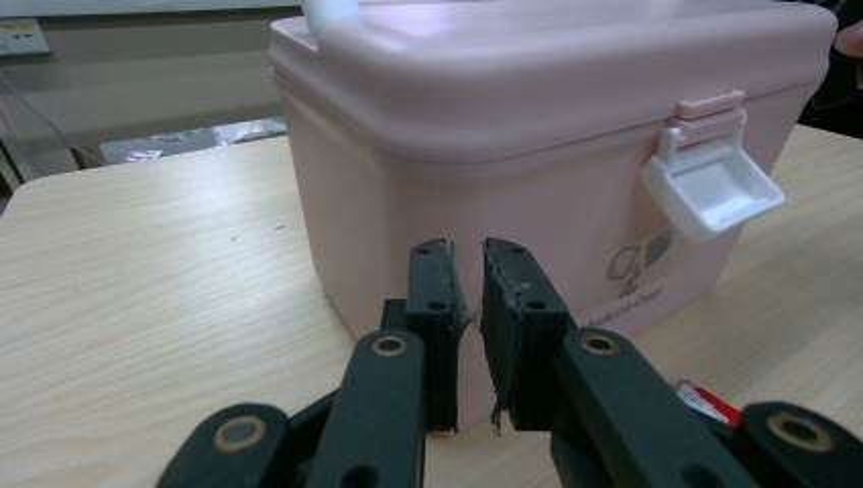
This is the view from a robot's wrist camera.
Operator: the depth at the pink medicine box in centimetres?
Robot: about 15.0 centimetres
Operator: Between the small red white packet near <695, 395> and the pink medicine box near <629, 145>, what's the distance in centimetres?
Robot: about 12.1 centimetres
